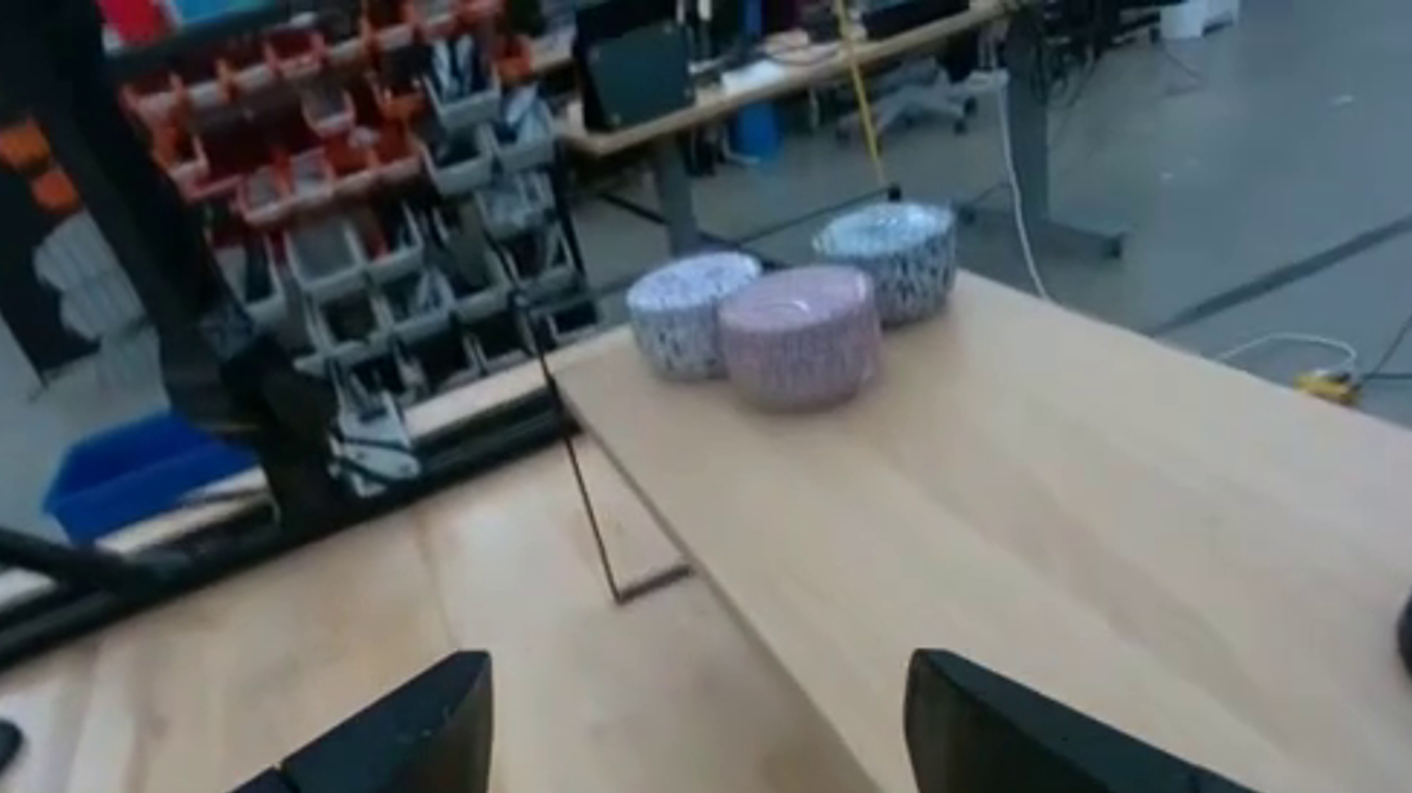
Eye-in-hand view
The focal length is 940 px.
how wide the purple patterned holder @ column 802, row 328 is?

59 mm.

